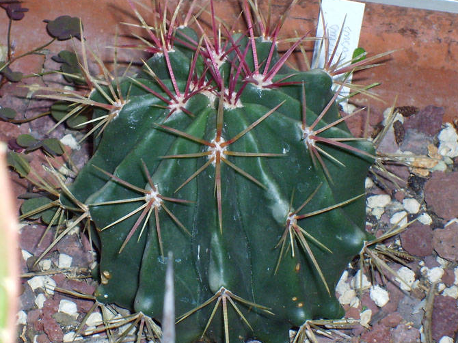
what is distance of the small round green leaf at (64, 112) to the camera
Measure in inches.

14 in.

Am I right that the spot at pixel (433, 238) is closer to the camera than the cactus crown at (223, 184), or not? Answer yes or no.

No.

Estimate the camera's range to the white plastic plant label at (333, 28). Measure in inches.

14 in.

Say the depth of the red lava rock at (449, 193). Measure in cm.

35 cm.

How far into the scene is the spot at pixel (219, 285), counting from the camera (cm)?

27 cm.

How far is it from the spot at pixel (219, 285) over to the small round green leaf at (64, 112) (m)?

0.12 m.

